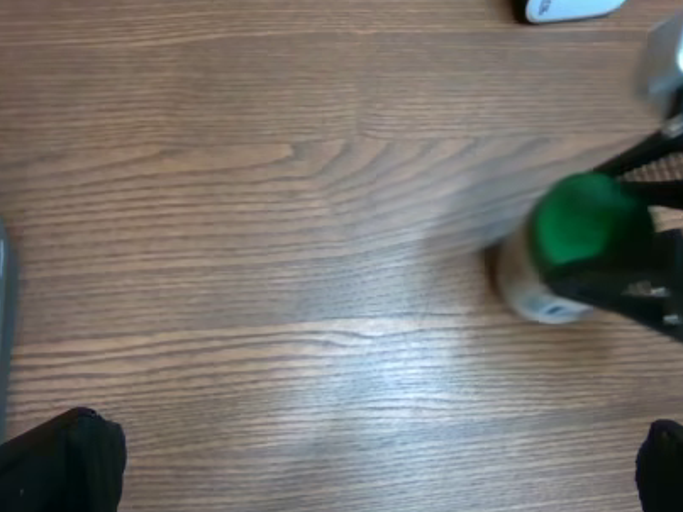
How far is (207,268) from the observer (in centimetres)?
35.1

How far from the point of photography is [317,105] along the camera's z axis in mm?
386

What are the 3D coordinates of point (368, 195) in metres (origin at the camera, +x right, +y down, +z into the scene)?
(0.019, -0.041, 0.371)

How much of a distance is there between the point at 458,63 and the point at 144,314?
0.280m

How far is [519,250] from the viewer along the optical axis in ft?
1.019

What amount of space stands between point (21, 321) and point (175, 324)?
8.8 centimetres

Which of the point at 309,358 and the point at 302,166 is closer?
the point at 309,358

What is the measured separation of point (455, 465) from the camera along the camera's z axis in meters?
0.329

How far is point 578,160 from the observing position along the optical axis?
0.390 m

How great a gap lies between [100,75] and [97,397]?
21.3 cm

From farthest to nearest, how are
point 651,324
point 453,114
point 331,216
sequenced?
point 453,114 → point 331,216 → point 651,324

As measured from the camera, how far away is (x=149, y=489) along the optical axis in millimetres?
316

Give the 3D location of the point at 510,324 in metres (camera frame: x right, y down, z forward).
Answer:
(0.111, 0.045, 0.354)

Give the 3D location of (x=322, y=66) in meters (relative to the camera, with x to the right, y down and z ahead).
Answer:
(-0.013, -0.136, 0.395)

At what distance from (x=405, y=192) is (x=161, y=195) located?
0.524ft

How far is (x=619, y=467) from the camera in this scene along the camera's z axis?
0.335 meters

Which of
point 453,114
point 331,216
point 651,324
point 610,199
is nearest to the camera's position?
point 651,324

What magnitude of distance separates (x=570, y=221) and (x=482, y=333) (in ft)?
0.341

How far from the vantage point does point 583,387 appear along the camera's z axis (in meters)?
0.346

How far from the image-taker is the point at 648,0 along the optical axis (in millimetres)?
434

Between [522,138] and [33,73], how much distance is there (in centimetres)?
34.0

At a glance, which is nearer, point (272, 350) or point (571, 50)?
point (272, 350)
